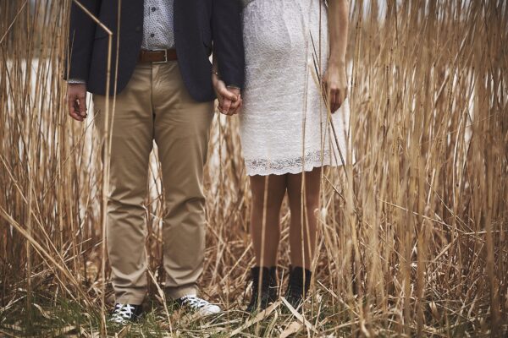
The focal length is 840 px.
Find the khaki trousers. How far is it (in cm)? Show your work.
Location: (179, 170)
Opposite edges: (139, 303), (159, 63)
Span in pixels = √((159 - 139)² + (303 - 63)²) = 241 px
Actual span ≈ 100.1 cm
Depth = focal length · actual span / span in pixels = 840 · 100.1 / 241 = 348.9 cm
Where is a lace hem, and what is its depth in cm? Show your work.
Location: (290, 164)
Opposite edges: (246, 169), (341, 160)
Span in pixels = √((341 - 246)² + (169 - 160)²) = 95 px
Actual span ≈ 37.7 cm
Depth = focal length · actual span / span in pixels = 840 · 37.7 / 95 = 333.3 cm
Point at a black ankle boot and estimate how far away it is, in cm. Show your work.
Location: (298, 286)
Opposite edges: (293, 307), (301, 268)
Span in pixels = √((301 - 293)² + (307 - 268)²) = 40 px
Actual span ≈ 16.4 cm
Depth = focal length · actual span / span in pixels = 840 · 16.4 / 40 = 344.4 cm
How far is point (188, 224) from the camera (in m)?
3.538
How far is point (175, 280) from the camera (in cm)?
357.1
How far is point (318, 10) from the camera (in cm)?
331.4
